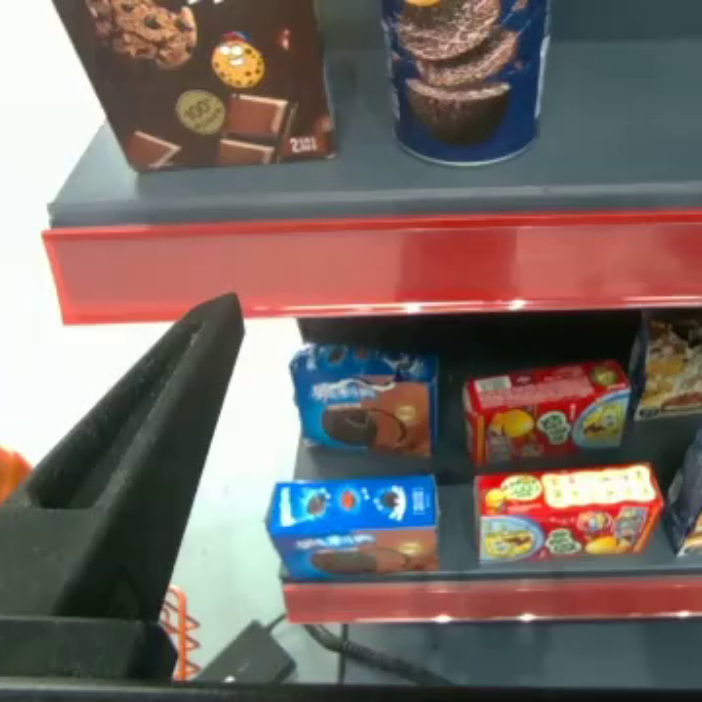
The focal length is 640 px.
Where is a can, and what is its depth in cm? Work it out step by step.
Location: (467, 45)
Opposite edges: (390, 82), (541, 82)
Apparent size = 541 − 390 = 151 px
True size ≈ 5.6 cm
Depth = focal length × true size ÷ apparent size = 640 × 5.6 ÷ 151 = 23.7 cm
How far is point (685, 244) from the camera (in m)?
0.243
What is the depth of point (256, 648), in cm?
90.3
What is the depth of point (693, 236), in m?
0.242
